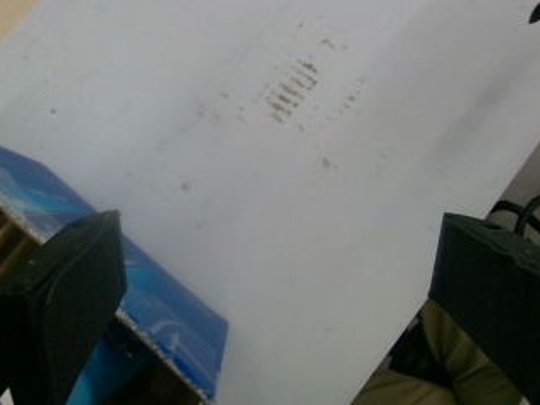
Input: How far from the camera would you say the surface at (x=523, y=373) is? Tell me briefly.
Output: Close to 7.2 centimeters.
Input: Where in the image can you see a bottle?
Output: I can't answer that: there isn't a bottle in the photo.
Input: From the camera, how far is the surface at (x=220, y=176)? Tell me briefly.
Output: That's 36.5 centimeters.
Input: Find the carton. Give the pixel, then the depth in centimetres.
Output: (x=162, y=314), 22.5 centimeters
